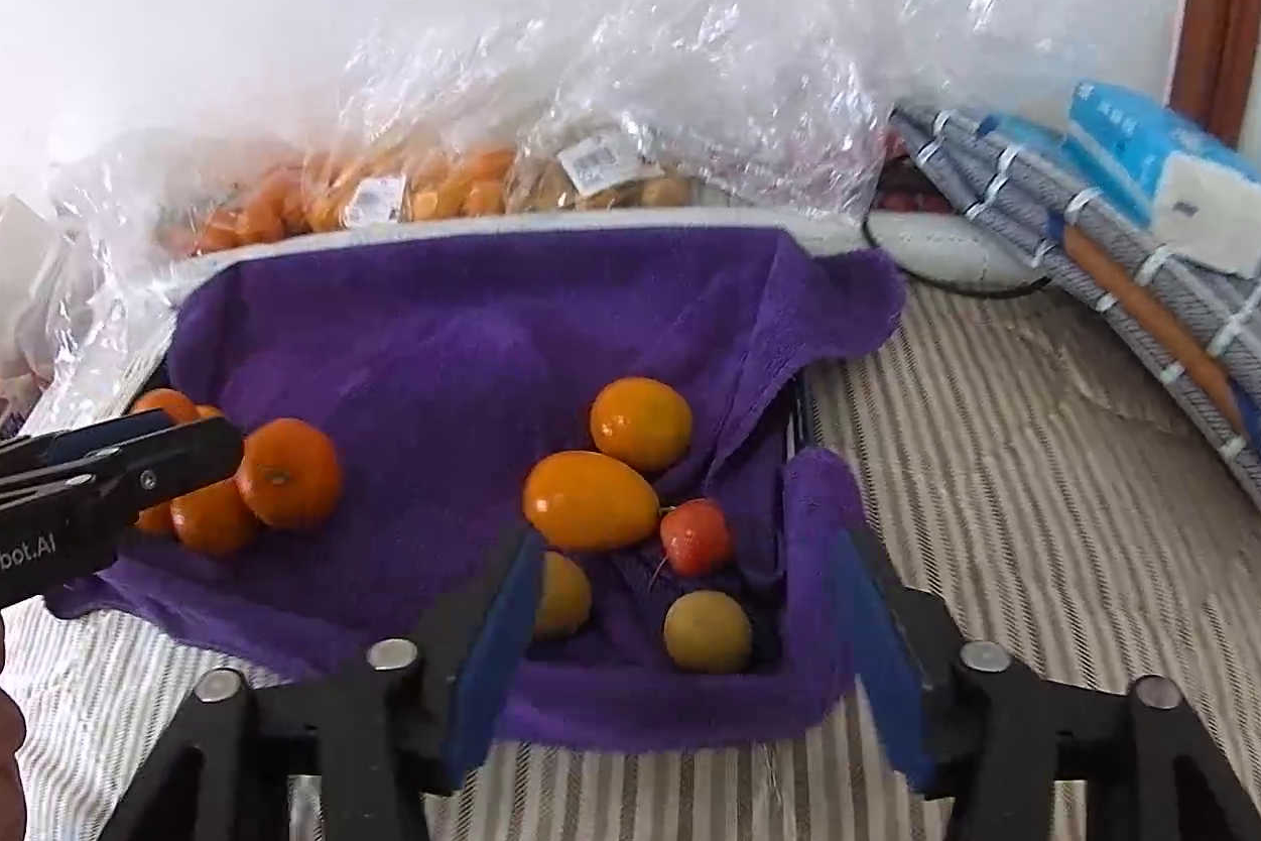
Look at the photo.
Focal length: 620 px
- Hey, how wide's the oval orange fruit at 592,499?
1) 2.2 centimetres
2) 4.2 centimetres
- 2)
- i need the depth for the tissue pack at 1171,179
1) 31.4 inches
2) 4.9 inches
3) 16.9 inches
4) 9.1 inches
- 4)
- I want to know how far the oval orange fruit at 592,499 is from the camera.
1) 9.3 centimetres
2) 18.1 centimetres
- 2)
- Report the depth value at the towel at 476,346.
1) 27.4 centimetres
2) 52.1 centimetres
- 1)
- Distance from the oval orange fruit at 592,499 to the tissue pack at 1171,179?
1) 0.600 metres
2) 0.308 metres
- 2)
